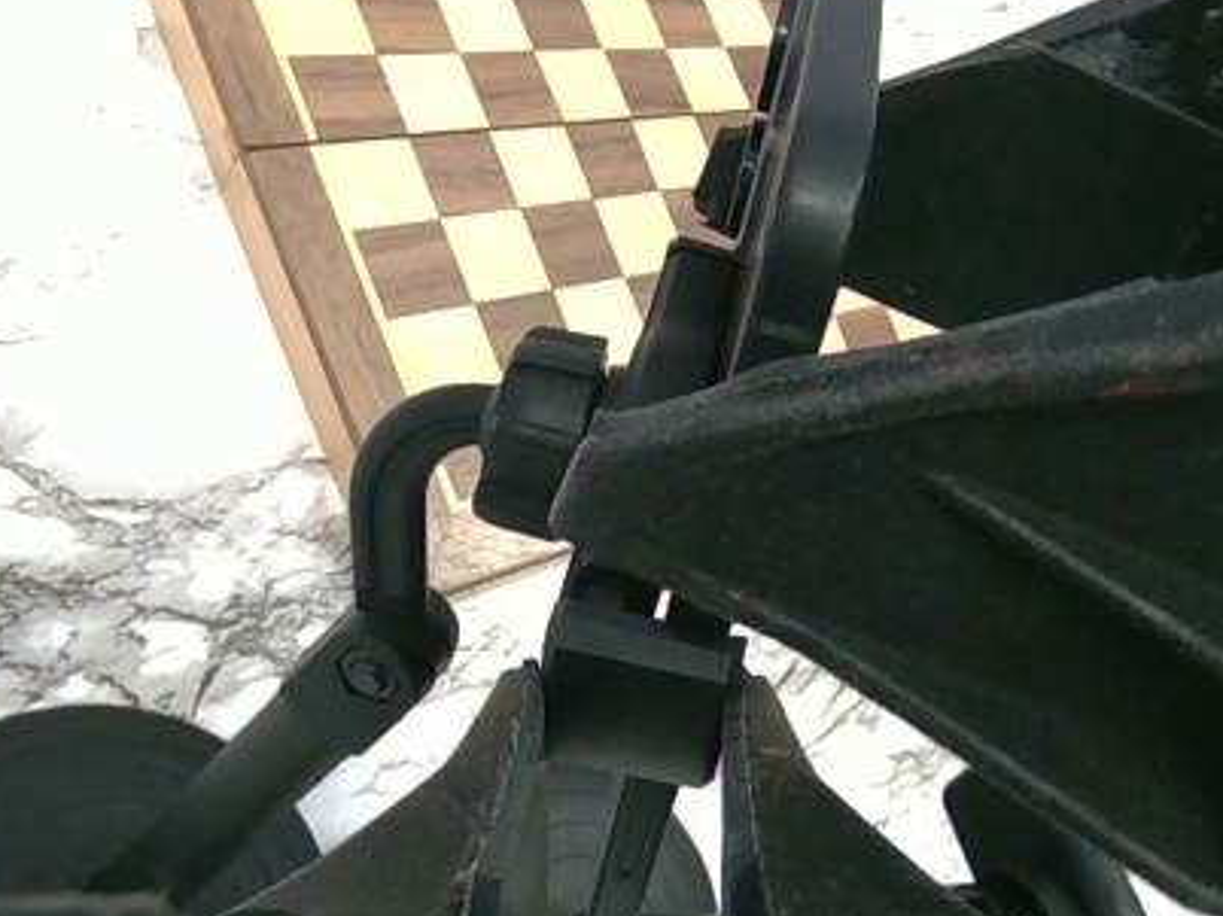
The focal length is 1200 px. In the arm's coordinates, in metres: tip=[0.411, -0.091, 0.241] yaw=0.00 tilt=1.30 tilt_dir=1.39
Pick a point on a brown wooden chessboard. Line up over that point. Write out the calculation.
Brown wooden chessboard: pixel (470, 38)
Going straight down, the gripper lands at: (647, 706)
Gap right in the image: about 0.033 m (as if seen from straight overhead; perspective puts the point's pixel left of the landing spot)
Gap up in the image: about 0.276 m
Image right, in the arm's axes = (cos(yaw), sin(yaw)) = (cos(0.00), sin(0.00)) = (1.000, 0.000)
Image up, in the arm's axes = (-sin(yaw), cos(yaw)) = (0.000, 1.000)
Move = gap right * image right + gap up * image up = 0.033 * (1.000, 0.000) + 0.276 * (0.000, 1.000) = (0.033, 0.276) m
Target = tip + move = (0.411, -0.091) + (0.033, 0.276) = (0.444, 0.185) m
Length of the move = sqrt(0.033^2 + 0.276^2) = 0.278 m
Lined up before the move (within 0.02 m)? 0.278 >= 0.02, so no
